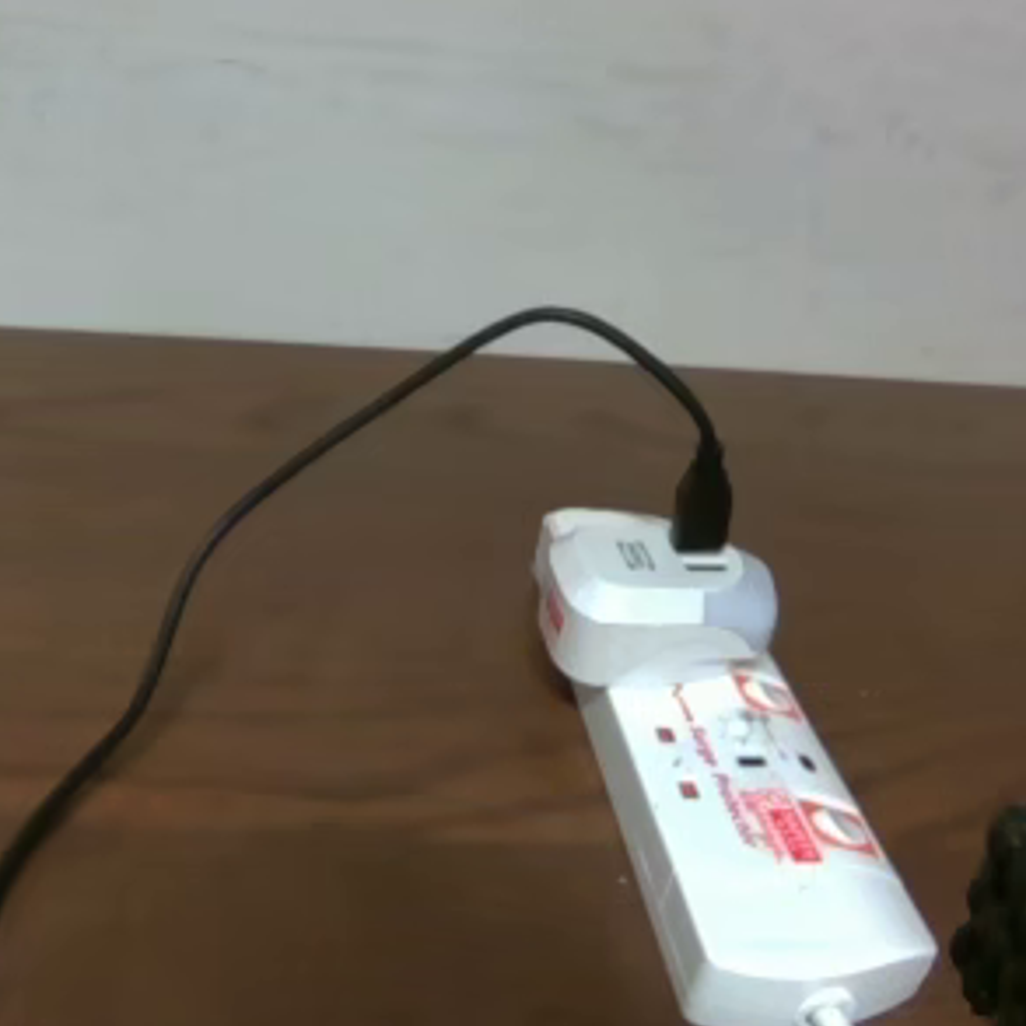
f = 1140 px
Side to side, the width of the power strip at (782, 912) is about 2.5 in.
From the viewpoint of this photo, the power strip at (782, 912) is 10.8 in away.
